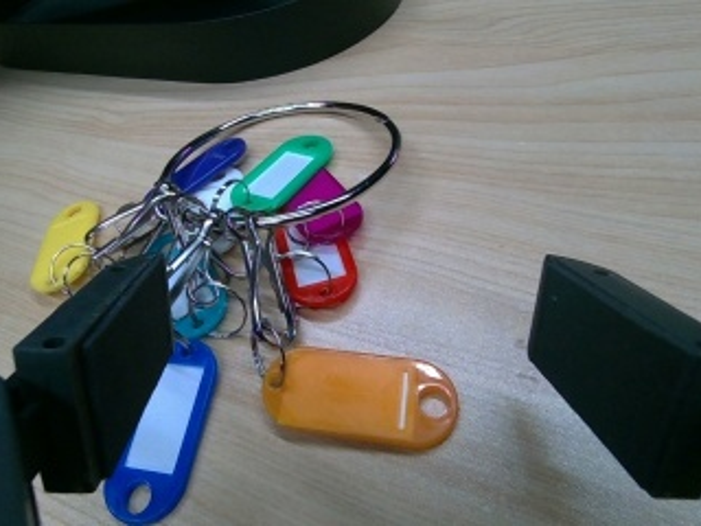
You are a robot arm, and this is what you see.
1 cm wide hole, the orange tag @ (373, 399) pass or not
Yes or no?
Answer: no
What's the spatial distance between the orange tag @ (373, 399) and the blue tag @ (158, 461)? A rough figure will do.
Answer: 6 cm
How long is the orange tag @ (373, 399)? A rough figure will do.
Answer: 5 cm
